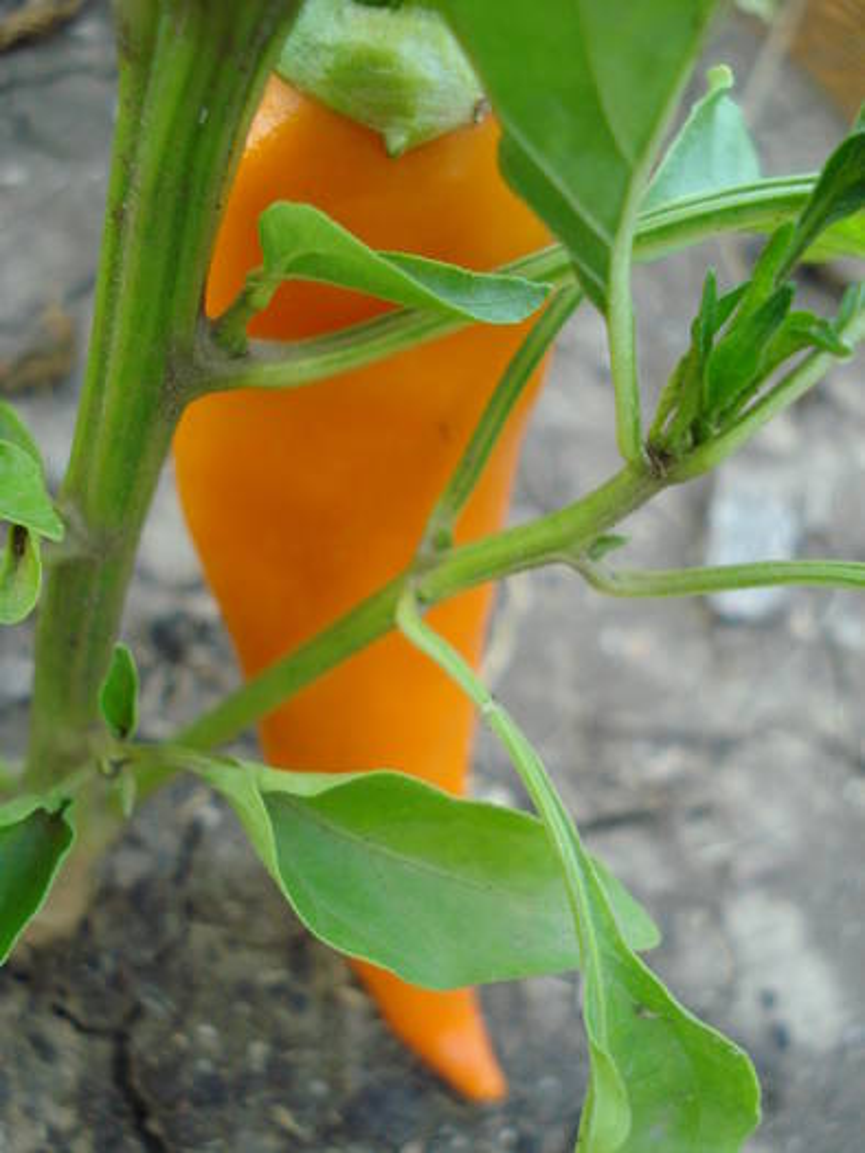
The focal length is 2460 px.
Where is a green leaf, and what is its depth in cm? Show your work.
Position in the image: (413, 872)
Opposite edges: (189, 763), (646, 947)
Apparent size = √((646 − 189)² + (947 − 763)²) = 493 px
True size ≈ 3.6 cm
Depth = focal length × true size ÷ apparent size = 2460 × 3.6 ÷ 493 = 18.0 cm
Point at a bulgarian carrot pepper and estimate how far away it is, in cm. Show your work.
Position in the image: (361, 475)
Opposite edges: (343, 1), (440, 1072)
Apparent size = √((440 − 343)² + (1072 − 1)²) = 1075 px
True size ≈ 9.0 cm
Depth = focal length × true size ÷ apparent size = 2460 × 9.0 ÷ 1075 = 20.6 cm
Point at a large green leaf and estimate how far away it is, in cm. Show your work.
Position in the image: (622, 995)
Opposite edges: (407, 596), (701, 1149)
Apparent size = √((701 − 407)² + (1149 − 596)²) = 626 px
True size ≈ 4.2 cm
Depth = focal length × true size ÷ apparent size = 2460 × 4.2 ÷ 626 = 16.5 cm
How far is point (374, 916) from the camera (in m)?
0.176
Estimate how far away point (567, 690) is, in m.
0.280
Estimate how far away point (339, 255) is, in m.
0.157
